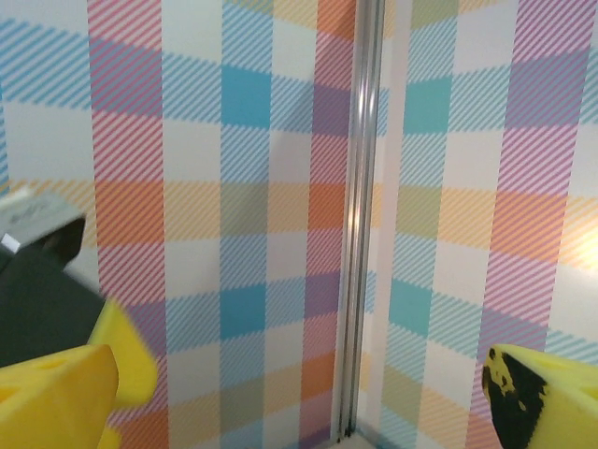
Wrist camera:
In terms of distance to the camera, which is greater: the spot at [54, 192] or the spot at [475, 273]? The spot at [475, 273]
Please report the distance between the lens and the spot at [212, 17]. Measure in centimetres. Roughly 53.0 centimetres
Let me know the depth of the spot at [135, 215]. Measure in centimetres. Roughly 50.5 centimetres
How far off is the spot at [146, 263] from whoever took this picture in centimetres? Roughly 51.9 centimetres
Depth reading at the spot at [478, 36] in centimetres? Roughly 53.7 centimetres
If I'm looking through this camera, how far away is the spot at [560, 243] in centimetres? Roughly 46.7 centimetres
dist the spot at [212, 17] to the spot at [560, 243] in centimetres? Roughly 56.8 centimetres
